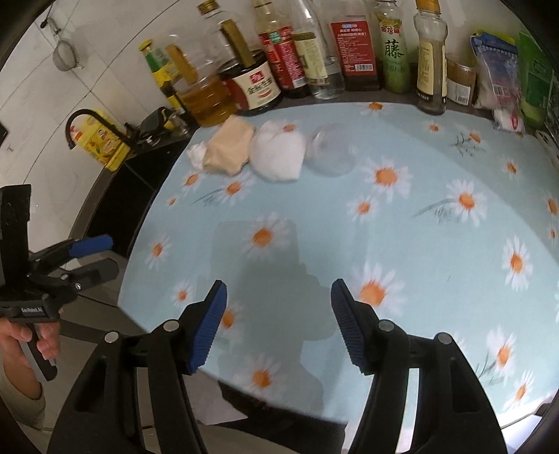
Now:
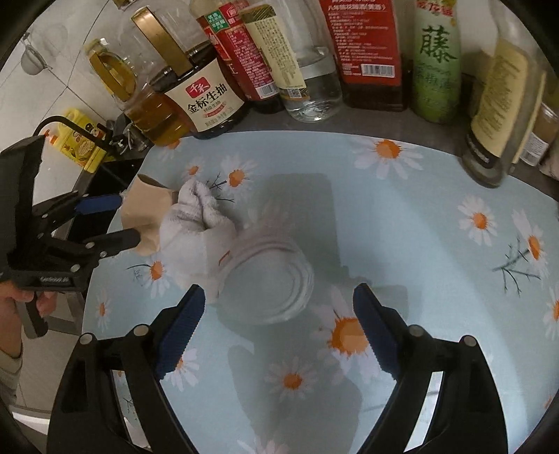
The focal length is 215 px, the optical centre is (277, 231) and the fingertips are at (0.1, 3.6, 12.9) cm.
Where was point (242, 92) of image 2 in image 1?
[281, 84]
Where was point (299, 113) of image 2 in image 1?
[321, 94]
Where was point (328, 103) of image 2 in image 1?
[336, 90]
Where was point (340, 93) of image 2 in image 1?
[343, 83]
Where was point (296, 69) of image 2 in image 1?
[323, 67]
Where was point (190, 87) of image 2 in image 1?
[252, 76]
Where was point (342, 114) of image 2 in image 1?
[344, 95]
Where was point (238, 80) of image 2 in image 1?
[280, 76]
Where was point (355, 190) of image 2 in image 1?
[363, 123]
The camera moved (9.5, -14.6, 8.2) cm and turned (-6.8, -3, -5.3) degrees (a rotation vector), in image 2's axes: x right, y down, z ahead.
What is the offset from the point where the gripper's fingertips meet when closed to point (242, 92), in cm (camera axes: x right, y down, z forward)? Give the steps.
Same point in image 1: (281, 84)
Lens distortion: too large to triangulate
Estimated depth: about 22.9 cm
Right of the camera: about -4.4 cm
Down from the camera: about -17.7 cm
From the fingertips = (right, down, depth) - fingertips = (-4.4, -17.7, 22.9) - (0.1, 3.6, 12.9) = (-4.5, -21.3, 10.0) cm
Would the fingertips close on that exact spot? no
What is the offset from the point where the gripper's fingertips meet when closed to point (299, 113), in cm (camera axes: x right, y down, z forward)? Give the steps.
Same point in image 1: (321, 94)
Lens distortion: too large to triangulate
Estimated depth: about 20.2 cm
Right of the camera: about 2.4 cm
Down from the camera: about -12.5 cm
From the fingertips = (right, down, depth) - fingertips = (2.4, -12.5, 20.2) - (0.1, 3.6, 12.9) = (2.3, -16.1, 7.3) cm
Would the fingertips close on that exact spot? no
